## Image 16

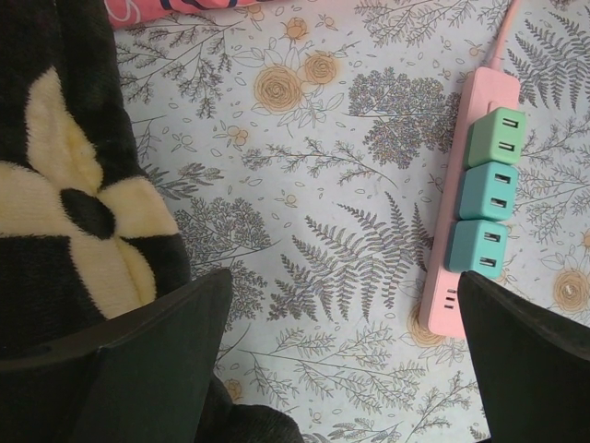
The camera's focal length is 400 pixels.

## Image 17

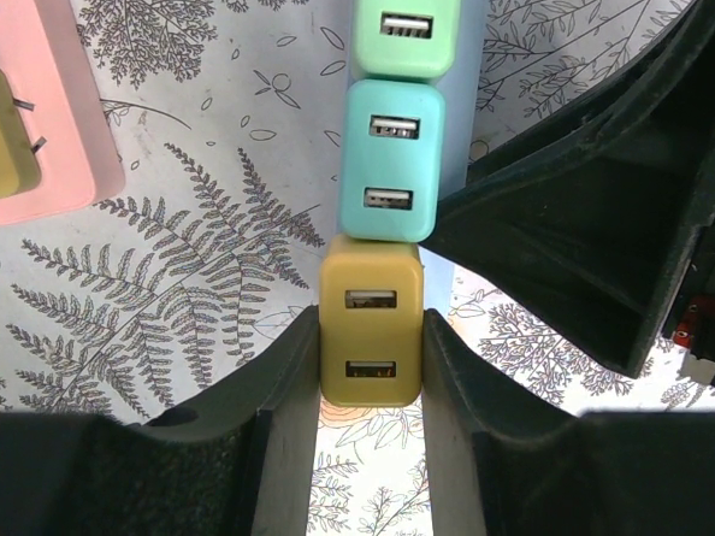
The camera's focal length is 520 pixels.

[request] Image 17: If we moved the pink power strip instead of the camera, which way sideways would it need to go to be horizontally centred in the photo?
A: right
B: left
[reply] A: right
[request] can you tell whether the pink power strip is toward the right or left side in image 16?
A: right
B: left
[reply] A: right
